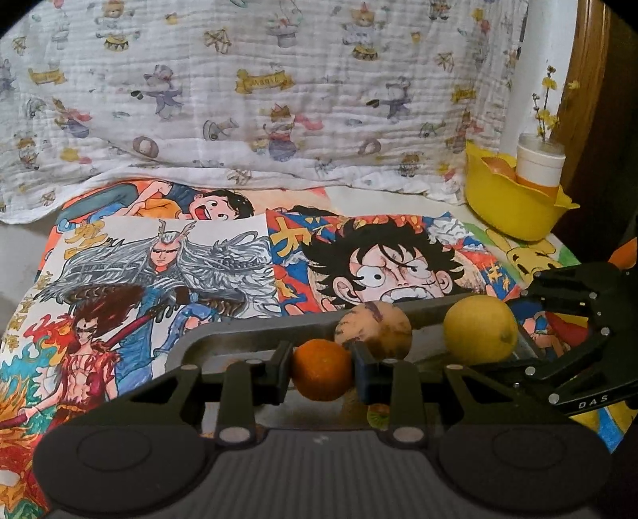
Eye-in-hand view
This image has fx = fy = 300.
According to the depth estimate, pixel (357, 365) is 0.13 meters from the camera.
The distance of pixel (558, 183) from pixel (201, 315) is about 0.50 meters.
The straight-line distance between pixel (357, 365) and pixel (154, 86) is 0.37 meters.
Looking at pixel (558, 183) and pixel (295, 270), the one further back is pixel (558, 183).
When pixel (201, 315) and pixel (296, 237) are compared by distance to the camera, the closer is pixel (201, 315).
